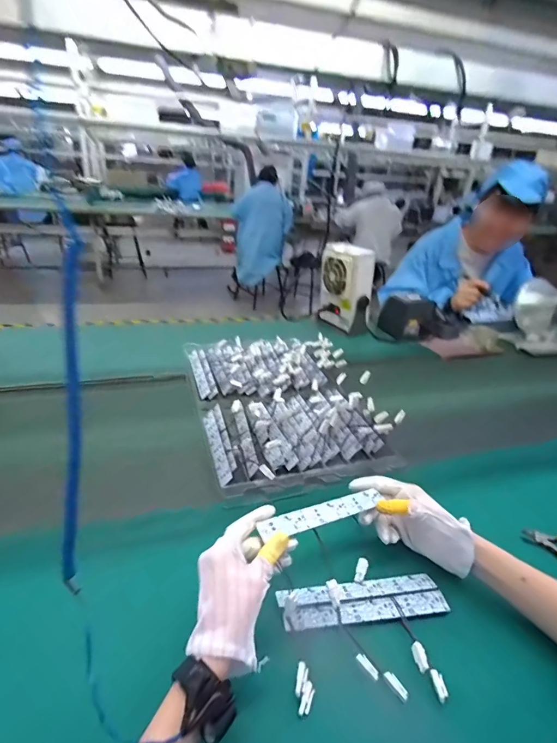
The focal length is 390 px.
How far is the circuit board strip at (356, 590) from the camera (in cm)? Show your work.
Edge pixels: (276, 600), (434, 582)
Physical size ~ 18.5 cm
Size in pixels = sqrt((434 - 276)**2 + (600 - 582)**2) = 159 px
Depth = focal length * physical size / size in pixels = 390 * 18.5 / 159 = 45.4 cm
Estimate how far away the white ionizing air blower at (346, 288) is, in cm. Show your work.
Edge pixels: (351, 243), (341, 330)
Physical size ~ 26.4 cm
Size in pixels = sqrt((351 - 341)**2 + (330 - 243)**2) = 88 px
Depth = focal length * physical size / size in pixels = 390 * 26.4 / 88 = 117.0 cm
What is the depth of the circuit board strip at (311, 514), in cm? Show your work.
Edge pixels: (258, 534), (382, 497)
Physical size ~ 15.3 cm
Size in pixels = sqrt((382 - 258)**2 + (534 - 497)**2) = 129 px
Depth = focal length * physical size / size in pixels = 390 * 15.3 / 129 = 46.3 cm
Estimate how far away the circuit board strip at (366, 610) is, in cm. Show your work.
Edge pixels: (283, 616), (448, 606)
Physical size ~ 18.7 cm
Size in pixels = sqrt((448 - 283)**2 + (616 - 606)**2) = 165 px
Depth = focal length * physical size / size in pixels = 390 * 18.7 / 165 = 44.2 cm
